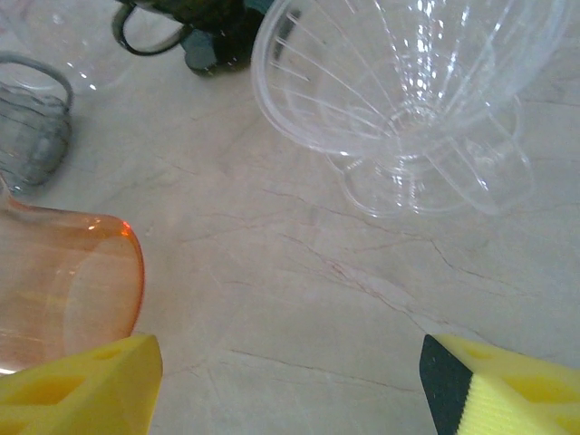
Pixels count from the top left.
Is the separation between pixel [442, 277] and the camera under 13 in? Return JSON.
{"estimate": true}
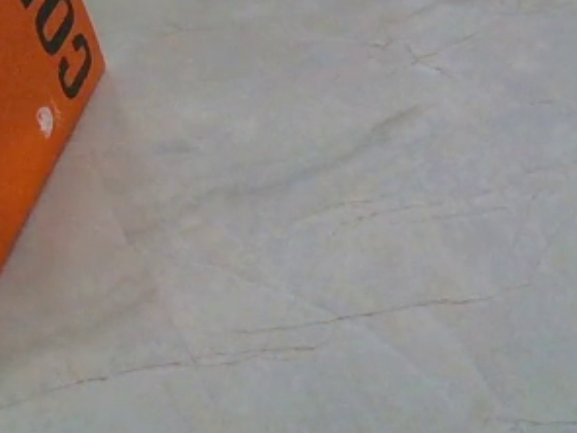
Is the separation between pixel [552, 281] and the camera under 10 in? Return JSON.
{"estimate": true}
